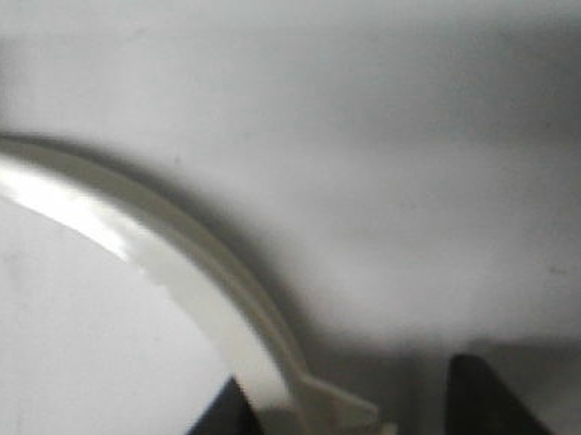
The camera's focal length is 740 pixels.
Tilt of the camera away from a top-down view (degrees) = 7
